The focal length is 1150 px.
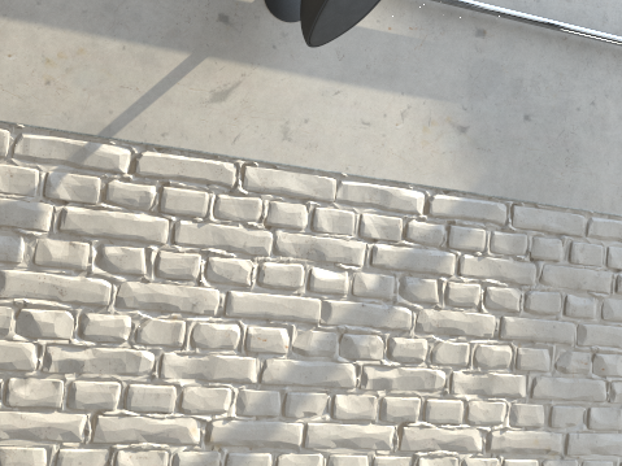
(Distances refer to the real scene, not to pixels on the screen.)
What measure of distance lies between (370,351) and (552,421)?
24.5 inches

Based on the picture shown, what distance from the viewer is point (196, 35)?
2.79 m

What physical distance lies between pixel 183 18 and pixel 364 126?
55 cm

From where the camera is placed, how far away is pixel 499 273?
318 cm

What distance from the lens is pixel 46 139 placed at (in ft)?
8.74

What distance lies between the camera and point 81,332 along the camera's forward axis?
2725mm

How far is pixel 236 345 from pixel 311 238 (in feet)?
1.05

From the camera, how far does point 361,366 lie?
3029 millimetres

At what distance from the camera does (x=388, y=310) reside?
3.05 meters

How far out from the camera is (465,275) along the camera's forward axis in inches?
124

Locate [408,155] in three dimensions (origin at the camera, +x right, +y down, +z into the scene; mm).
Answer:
(259, -206, 3048)

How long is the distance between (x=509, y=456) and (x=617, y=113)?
103 cm

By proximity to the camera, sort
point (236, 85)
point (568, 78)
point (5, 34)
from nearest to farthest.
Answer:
1. point (5, 34)
2. point (236, 85)
3. point (568, 78)

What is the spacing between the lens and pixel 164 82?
277cm

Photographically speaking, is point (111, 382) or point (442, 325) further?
point (442, 325)

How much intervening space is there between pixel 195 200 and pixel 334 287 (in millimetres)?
435

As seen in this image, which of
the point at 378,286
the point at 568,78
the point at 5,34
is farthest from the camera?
the point at 568,78

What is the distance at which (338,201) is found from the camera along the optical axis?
298 cm

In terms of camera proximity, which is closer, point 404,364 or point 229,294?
point 229,294

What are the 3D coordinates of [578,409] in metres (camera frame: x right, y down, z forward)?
(0.77, 0.50, 3.32)

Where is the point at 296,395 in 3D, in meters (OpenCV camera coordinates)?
(-0.03, 0.40, 2.95)

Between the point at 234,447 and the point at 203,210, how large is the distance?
22.8 inches

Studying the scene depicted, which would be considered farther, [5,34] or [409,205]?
[409,205]
